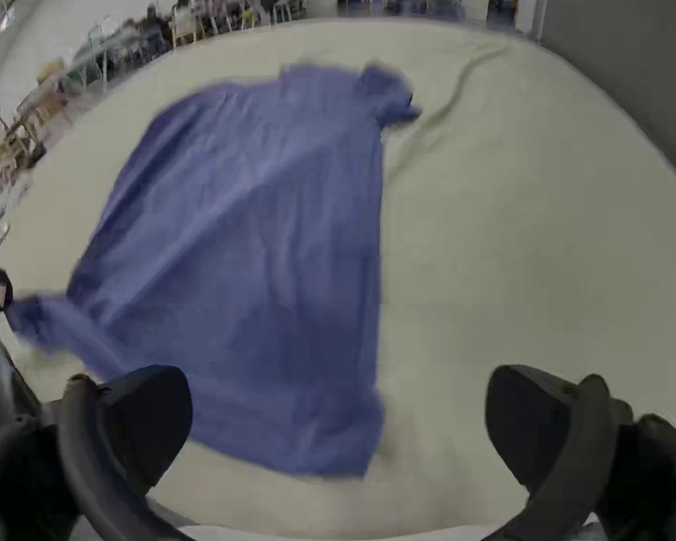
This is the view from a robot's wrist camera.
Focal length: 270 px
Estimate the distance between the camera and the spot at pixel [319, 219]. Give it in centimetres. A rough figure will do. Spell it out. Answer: Twenty-two centimetres.
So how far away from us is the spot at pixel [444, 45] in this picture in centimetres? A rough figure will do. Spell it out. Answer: Fifty-two centimetres.
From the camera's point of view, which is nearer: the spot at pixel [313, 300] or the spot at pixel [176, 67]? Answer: The spot at pixel [313, 300].
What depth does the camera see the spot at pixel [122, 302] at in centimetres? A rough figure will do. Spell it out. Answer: Nineteen centimetres.
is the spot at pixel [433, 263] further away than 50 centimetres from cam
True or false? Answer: False.
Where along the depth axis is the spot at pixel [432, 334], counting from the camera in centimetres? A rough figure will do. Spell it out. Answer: Eighteen centimetres.
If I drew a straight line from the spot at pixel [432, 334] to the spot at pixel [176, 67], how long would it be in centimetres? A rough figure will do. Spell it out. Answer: One hundred twelve centimetres.
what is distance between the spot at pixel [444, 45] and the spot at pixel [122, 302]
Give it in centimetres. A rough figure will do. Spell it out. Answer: Eighty-eight centimetres.
